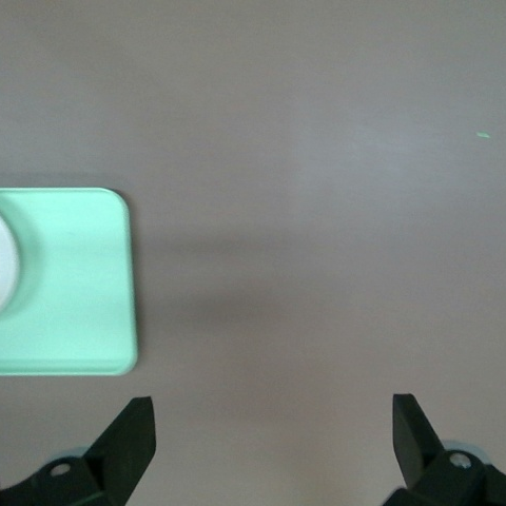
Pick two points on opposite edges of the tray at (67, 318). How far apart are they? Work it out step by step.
True size ≈ 26.7 cm
Edges: (49, 189), (49, 373)
Apparent size = 373 − 189 = 184 px
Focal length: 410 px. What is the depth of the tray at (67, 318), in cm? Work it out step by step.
Distance from the camera = focal length × true size ÷ apparent size = 410 × 26.7 ÷ 184 = 59.5 cm
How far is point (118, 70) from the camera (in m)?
0.525
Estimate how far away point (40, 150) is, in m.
0.541
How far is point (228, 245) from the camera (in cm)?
56.3
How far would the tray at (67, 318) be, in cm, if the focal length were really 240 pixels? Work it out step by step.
Distance from the camera = focal length × true size ÷ apparent size = 240 × 26.7 ÷ 184 = 34.8 cm
